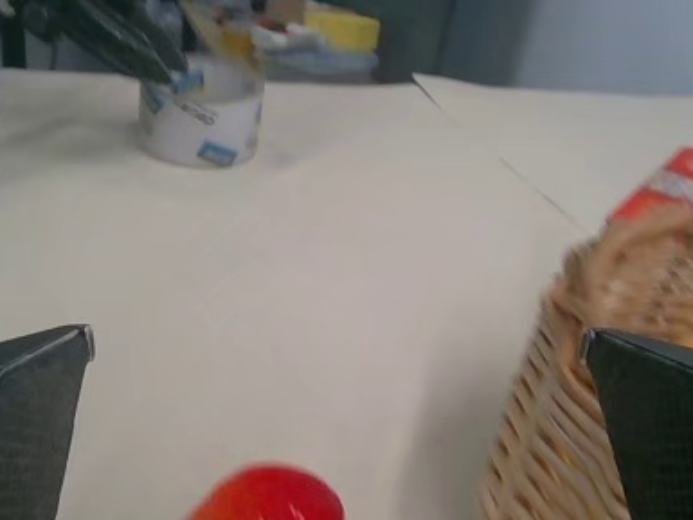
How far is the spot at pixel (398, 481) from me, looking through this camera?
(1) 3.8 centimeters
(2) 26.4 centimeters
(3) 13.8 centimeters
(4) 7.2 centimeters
2
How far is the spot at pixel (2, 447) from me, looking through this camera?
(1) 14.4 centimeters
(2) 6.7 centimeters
2
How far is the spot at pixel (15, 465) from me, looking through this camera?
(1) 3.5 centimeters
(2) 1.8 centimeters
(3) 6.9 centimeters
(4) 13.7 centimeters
3
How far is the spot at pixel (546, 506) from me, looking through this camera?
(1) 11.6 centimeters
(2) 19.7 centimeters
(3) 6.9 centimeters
2
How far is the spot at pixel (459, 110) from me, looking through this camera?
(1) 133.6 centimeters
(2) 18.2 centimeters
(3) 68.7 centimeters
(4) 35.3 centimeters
3
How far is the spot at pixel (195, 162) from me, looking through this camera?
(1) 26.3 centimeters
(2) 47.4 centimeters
2
